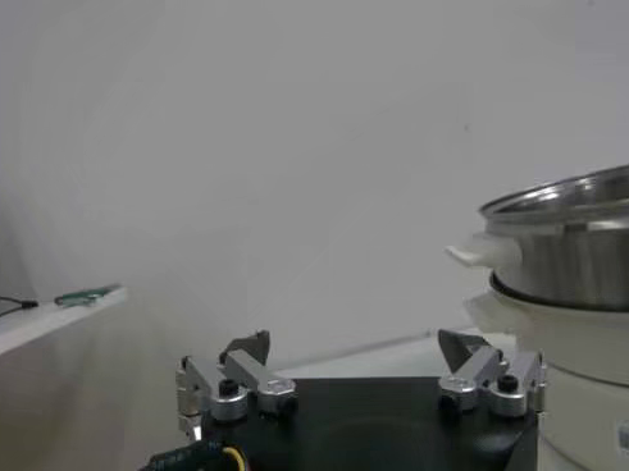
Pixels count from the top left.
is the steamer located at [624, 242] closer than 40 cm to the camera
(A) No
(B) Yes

B

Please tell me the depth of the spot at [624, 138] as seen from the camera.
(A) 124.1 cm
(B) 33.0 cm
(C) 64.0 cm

C

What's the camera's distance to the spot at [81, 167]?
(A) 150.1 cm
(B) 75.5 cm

B

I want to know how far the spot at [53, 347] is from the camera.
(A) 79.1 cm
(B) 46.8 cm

A

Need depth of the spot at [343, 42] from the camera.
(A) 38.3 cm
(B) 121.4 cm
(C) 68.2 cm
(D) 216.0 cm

C

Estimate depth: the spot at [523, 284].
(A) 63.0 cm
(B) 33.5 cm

B

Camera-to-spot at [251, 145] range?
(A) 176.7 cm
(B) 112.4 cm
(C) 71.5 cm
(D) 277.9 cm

C

